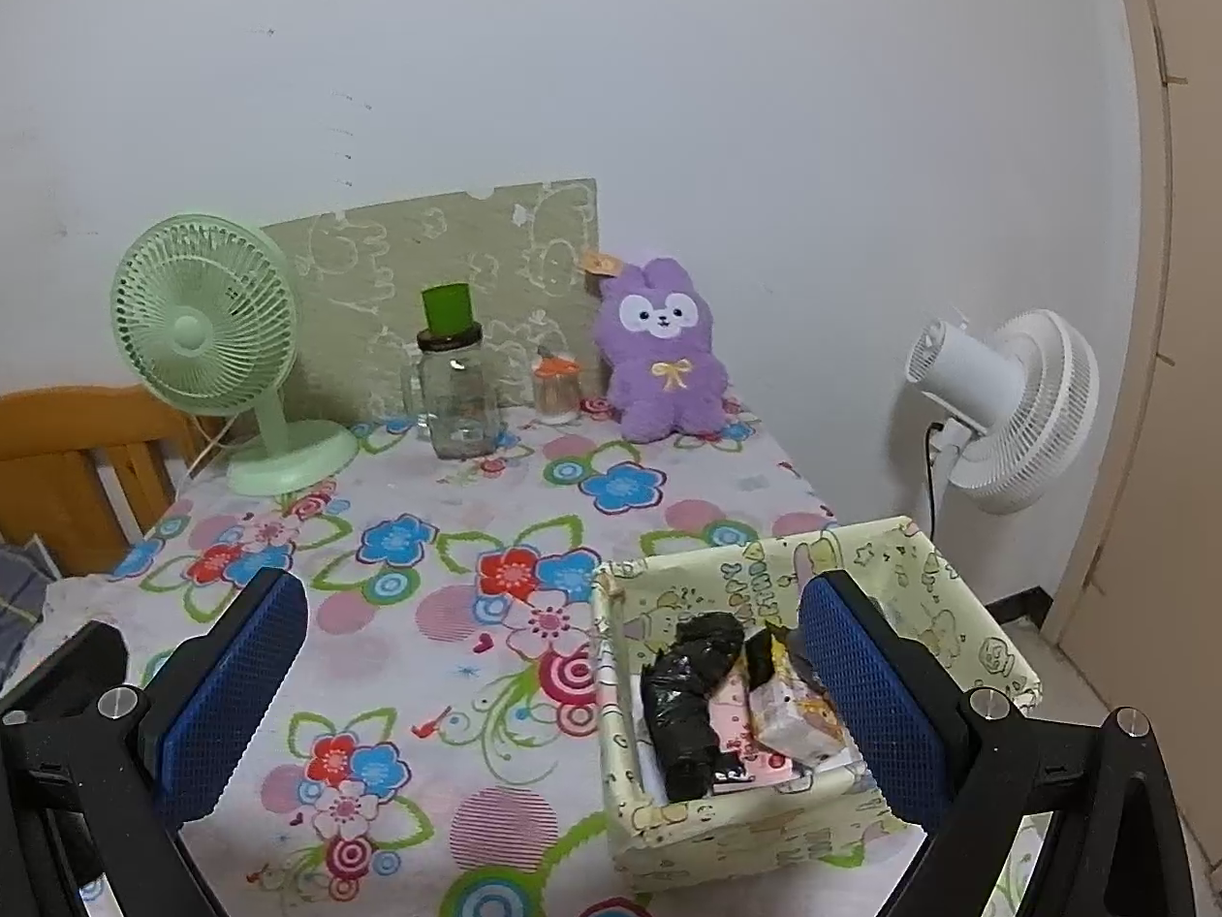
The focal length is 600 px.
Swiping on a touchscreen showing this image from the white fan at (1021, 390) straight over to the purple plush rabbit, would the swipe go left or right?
left
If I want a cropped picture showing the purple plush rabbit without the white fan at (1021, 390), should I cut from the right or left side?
right
